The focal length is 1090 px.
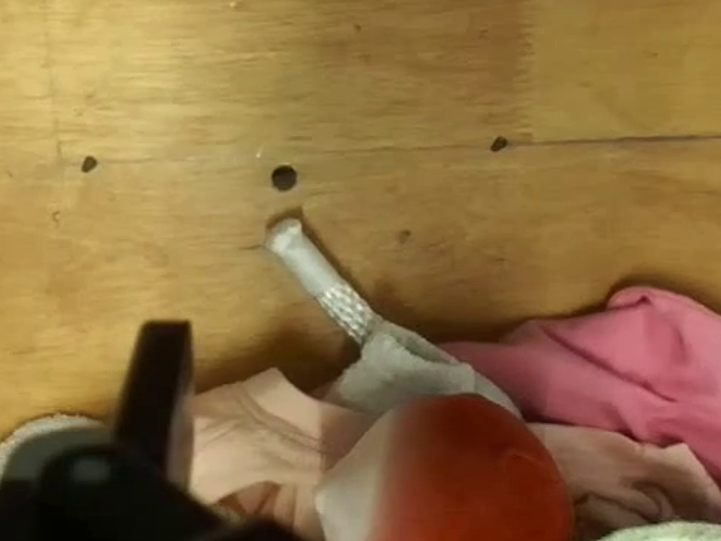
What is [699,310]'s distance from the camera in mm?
404

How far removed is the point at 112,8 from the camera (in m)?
0.370

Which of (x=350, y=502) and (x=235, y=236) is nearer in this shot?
(x=350, y=502)

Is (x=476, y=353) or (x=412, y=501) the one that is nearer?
(x=412, y=501)

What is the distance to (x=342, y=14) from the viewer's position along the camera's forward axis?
37.7 cm

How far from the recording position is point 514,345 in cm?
40.6

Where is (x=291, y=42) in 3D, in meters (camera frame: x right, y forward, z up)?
(-0.024, 0.379, 0.080)

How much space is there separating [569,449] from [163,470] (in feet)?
0.981

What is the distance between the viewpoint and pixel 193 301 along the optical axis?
40.7 centimetres

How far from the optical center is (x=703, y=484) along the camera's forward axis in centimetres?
41.0

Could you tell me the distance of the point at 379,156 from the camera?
1.292 feet

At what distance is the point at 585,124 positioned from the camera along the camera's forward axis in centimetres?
39.5

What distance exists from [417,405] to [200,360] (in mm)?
99

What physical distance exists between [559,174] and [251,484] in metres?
0.156

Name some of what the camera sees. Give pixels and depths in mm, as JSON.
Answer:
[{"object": "peach cloth", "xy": [269, 437], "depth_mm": 377}, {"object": "pink cloth", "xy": [653, 362], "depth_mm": 417}]

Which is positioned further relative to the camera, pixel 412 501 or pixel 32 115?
pixel 32 115

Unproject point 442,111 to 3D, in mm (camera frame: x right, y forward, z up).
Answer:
(29, 390, 57)

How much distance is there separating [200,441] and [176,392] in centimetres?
24.8
